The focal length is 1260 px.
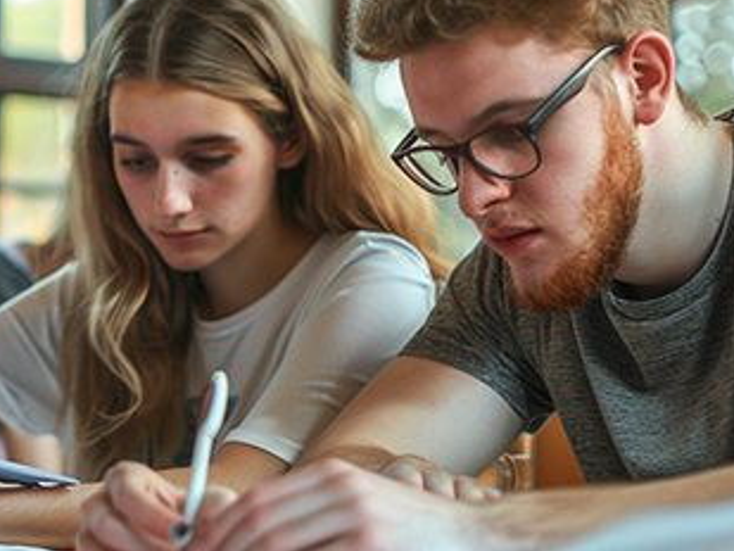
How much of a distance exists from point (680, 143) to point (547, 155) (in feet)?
0.52

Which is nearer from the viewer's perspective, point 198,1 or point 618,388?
point 618,388

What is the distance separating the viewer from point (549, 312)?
128 cm

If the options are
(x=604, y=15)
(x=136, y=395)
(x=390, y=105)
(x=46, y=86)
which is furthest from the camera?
(x=46, y=86)

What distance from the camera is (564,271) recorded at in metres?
1.17

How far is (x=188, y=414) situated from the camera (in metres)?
1.71

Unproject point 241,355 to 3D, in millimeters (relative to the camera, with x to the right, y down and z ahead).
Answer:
(-167, 106, 1675)

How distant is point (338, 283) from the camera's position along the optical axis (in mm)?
1561

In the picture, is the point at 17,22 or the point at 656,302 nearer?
the point at 656,302

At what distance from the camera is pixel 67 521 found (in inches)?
46.0

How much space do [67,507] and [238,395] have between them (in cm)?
48

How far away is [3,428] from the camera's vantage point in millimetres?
2510

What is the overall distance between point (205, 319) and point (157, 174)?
269mm

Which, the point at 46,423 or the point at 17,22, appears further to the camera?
the point at 17,22

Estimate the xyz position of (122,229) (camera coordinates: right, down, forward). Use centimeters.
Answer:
(-35, -7, 177)

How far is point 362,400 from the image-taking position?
4.19ft

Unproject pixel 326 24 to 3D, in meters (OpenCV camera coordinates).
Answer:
(-0.16, -1.01, 5.07)

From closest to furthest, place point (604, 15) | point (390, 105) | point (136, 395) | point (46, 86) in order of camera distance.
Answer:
point (604, 15), point (136, 395), point (390, 105), point (46, 86)

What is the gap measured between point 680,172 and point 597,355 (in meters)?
0.21

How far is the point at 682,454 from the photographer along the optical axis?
3.96 ft

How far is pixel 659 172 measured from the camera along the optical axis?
119 centimetres

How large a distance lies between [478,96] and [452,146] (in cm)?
6

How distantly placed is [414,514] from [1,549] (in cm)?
45
